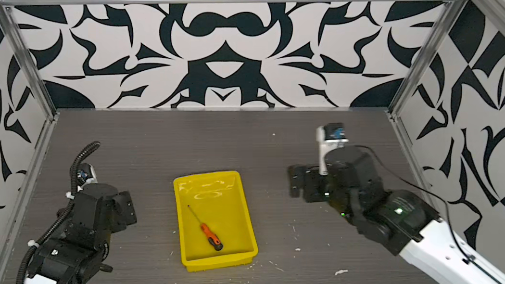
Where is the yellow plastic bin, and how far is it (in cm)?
(217, 229), 94.6 cm
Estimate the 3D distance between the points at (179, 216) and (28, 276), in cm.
43.3
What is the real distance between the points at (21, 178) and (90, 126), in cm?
27.8
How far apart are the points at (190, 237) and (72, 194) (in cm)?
43.1
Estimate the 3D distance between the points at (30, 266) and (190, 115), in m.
0.806
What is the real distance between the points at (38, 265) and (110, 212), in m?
0.129
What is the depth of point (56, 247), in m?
0.538
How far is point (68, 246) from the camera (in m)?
0.559
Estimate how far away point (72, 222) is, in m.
0.573
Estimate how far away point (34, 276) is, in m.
0.505
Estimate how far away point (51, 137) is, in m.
1.203
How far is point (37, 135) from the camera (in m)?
1.239
